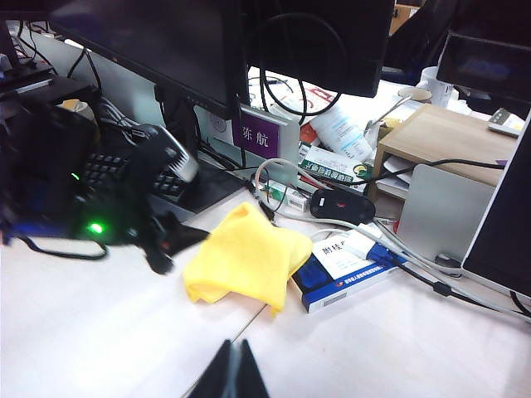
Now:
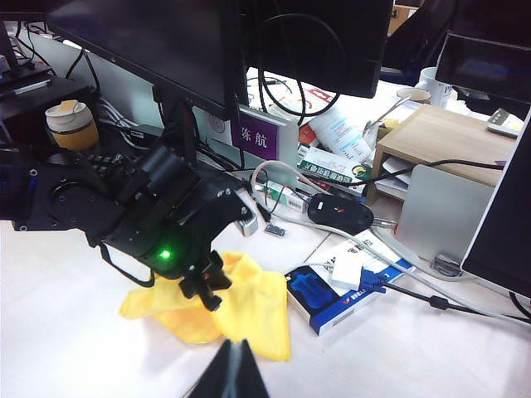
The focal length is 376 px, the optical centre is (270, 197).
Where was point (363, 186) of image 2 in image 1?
[365, 185]
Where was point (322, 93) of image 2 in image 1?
[323, 92]
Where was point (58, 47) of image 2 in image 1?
[60, 47]
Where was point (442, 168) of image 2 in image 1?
[443, 168]
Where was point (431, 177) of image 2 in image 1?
[432, 177]
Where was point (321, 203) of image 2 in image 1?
[322, 199]
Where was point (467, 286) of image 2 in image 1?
[468, 284]
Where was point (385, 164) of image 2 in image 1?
[386, 163]
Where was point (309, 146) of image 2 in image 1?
[311, 145]
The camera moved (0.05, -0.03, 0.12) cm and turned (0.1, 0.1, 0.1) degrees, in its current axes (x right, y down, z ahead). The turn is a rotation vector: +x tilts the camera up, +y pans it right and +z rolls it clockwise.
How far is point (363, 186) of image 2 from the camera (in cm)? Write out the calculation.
Match in image 1: (365, 185)
Lens distortion: small
Without the rotation = (365, 185) rotated by (-0.1, -0.1, -0.1) degrees = (364, 185)
Parallax in x = 364 − 363 = 1 px, too small to triangulate
Depth by eye ≈ 67.4 cm
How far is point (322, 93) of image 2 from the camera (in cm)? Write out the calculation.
Match in image 1: (323, 92)
Lens distortion: small
Without the rotation = (323, 92) rotated by (-0.1, -0.1, -0.1) degrees = (322, 93)
Parallax in x = 322 − 322 = 0 px, too small to triangulate
Depth by eye ≈ 78.2 cm
